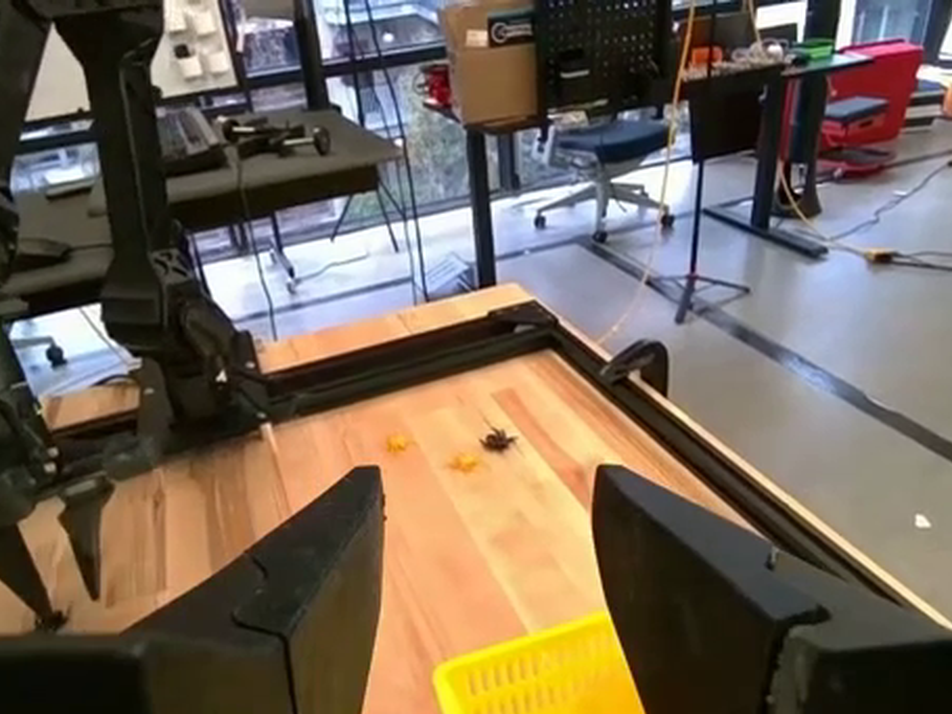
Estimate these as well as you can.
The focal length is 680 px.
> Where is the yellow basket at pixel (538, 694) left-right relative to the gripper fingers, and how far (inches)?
1.8 in right.
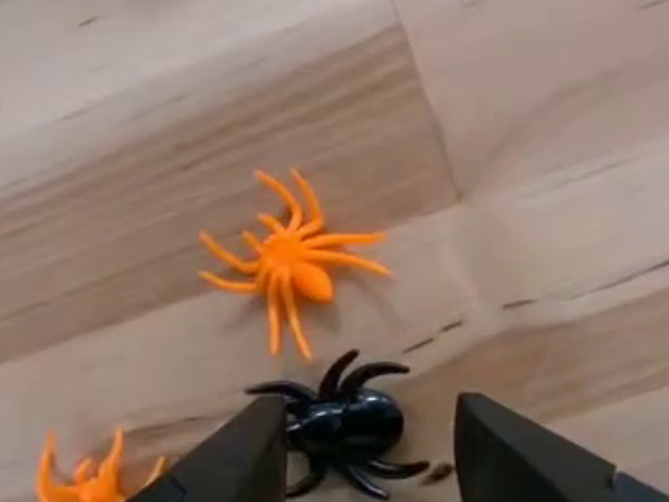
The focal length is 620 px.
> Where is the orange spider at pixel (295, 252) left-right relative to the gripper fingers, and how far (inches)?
0.6 in left.
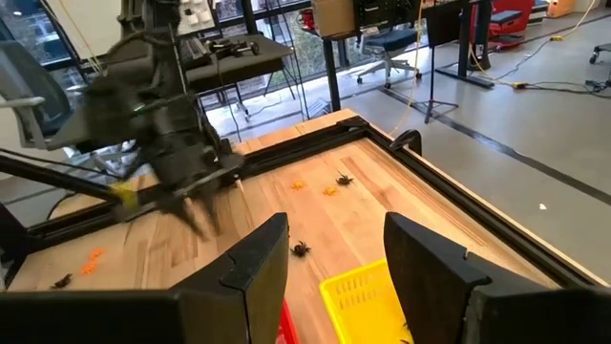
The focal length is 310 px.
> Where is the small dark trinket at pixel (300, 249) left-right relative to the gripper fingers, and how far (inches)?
1.1 in left.
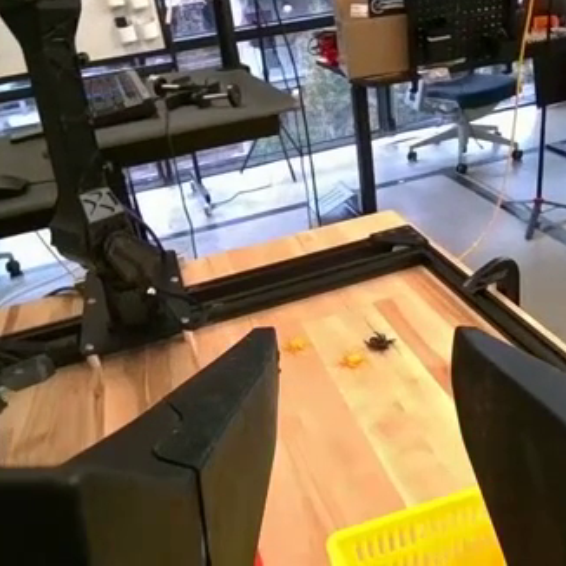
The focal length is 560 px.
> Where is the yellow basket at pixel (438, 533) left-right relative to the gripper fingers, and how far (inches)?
2.6 in right.
